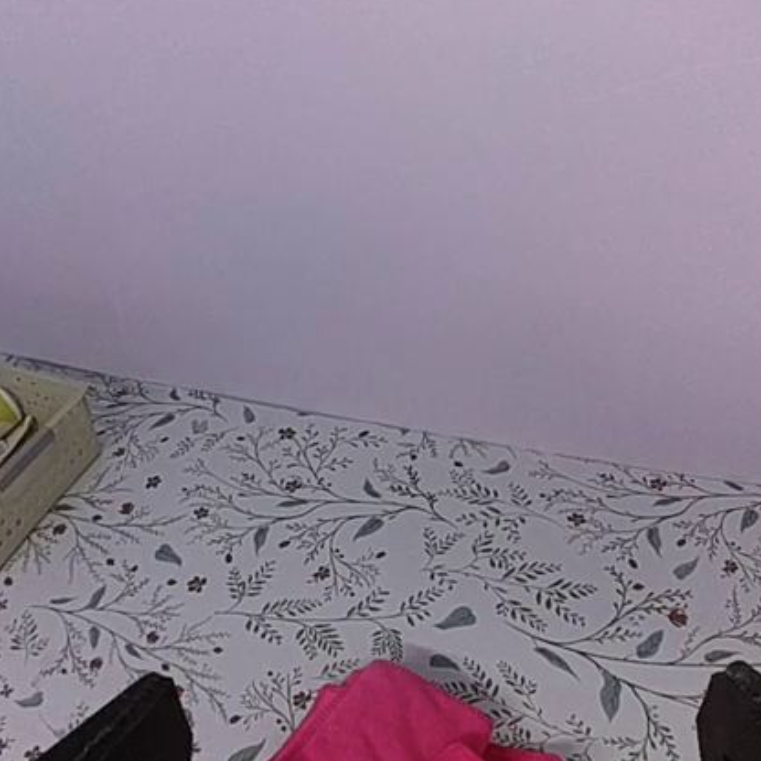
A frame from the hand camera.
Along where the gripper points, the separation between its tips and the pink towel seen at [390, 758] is 6 inches.
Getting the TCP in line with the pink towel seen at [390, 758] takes 1 inch left and 10 inches down.
